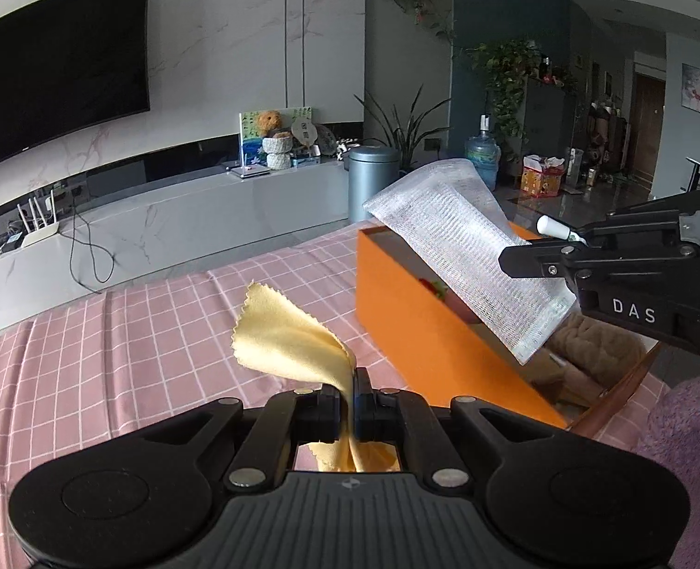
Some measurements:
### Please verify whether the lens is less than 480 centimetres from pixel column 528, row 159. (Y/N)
Y

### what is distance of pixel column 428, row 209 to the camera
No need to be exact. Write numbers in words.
twenty-one centimetres

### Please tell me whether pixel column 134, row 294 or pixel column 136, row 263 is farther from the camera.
pixel column 136, row 263

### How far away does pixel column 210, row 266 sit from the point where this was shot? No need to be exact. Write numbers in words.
one hundred thirty-eight centimetres

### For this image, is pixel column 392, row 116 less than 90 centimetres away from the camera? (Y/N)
N

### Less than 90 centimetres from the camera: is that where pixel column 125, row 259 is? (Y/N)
N

